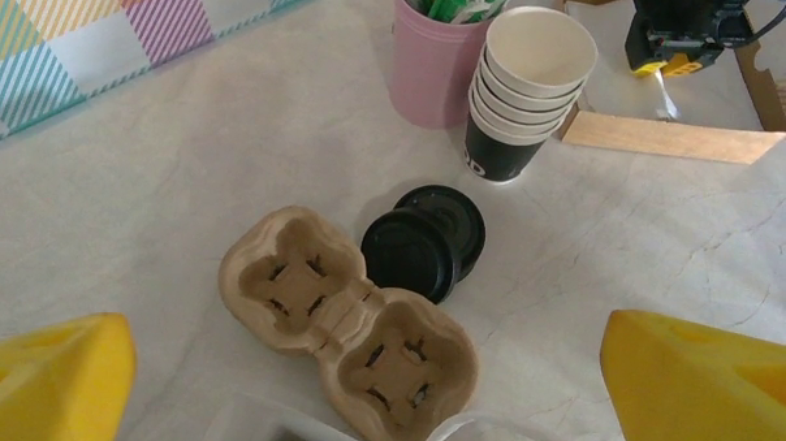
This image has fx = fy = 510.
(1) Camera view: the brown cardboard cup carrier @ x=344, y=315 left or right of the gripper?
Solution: left
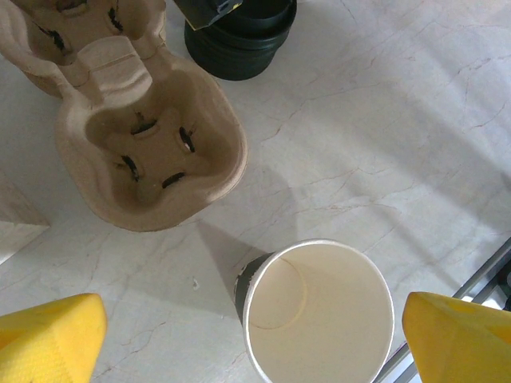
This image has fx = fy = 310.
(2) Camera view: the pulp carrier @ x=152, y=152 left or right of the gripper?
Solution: left
